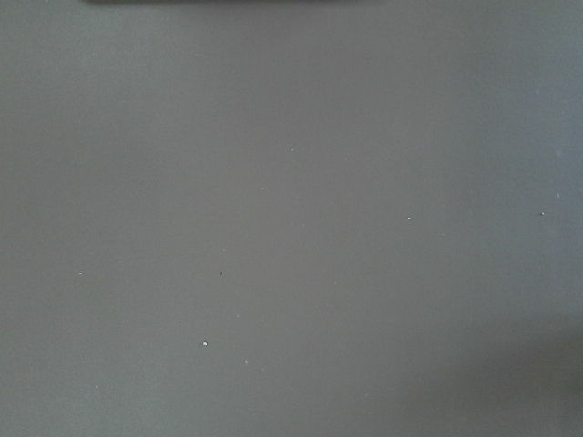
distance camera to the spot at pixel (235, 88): 0.37 m
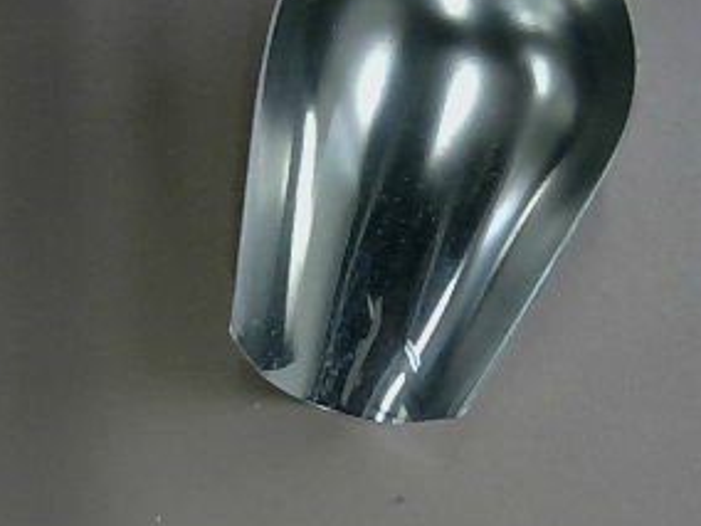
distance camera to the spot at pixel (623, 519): 0.34 m
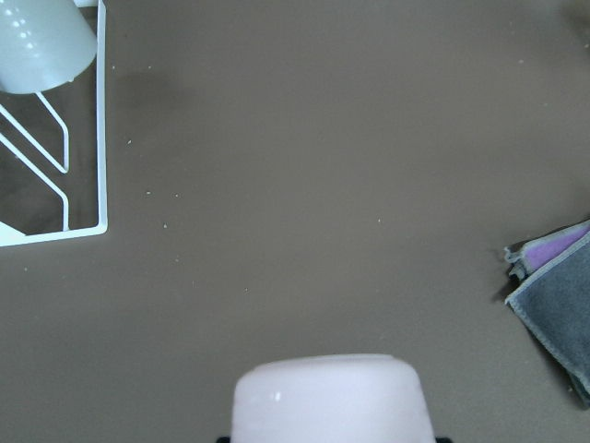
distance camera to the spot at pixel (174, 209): 0.35 m
